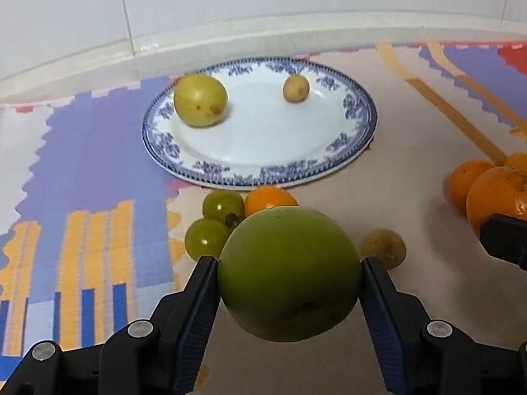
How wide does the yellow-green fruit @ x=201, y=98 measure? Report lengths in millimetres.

Approx. 48 mm.

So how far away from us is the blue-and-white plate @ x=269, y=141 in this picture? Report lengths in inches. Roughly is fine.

Approx. 12 in.

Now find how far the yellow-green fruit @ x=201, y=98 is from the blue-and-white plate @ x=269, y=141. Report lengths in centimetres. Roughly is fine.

Approx. 7 cm.

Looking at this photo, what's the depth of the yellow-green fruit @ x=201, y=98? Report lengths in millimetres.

Approx. 284 mm.

